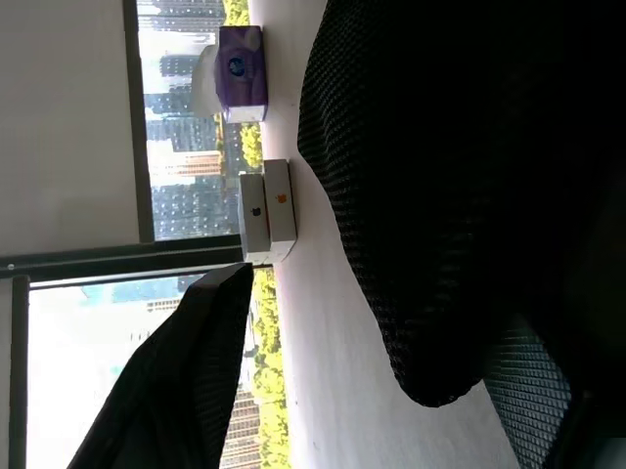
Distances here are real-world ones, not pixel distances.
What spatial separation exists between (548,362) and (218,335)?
0.186ft

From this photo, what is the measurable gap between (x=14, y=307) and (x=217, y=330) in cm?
93.9

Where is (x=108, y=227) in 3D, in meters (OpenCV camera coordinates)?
(-0.455, -0.020, 0.844)

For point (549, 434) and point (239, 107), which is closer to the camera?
point (549, 434)

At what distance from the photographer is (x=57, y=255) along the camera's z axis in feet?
2.72

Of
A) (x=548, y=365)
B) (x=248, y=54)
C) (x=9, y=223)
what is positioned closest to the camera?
(x=548, y=365)

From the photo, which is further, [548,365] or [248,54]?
[248,54]

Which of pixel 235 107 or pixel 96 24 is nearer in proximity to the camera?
pixel 235 107

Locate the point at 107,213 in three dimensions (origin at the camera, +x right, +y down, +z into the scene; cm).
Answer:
(-45.5, -5.0, 84.1)

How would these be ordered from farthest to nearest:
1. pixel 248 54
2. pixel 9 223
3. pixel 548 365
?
pixel 9 223 > pixel 248 54 > pixel 548 365

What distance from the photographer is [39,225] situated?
816 mm

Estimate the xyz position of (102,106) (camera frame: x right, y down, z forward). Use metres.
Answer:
(-0.466, -0.288, 0.838)

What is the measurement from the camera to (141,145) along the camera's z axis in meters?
0.86

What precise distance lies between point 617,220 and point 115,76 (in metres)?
0.99

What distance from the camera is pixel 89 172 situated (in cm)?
83.0

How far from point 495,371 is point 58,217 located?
952mm

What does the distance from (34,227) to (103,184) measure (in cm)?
16.9

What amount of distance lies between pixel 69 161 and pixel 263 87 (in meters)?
0.51

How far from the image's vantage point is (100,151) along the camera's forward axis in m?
0.83

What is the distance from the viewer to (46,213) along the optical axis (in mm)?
816

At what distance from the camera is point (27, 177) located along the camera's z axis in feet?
2.65

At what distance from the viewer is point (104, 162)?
837 millimetres

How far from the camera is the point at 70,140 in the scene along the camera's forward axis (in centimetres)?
82.3
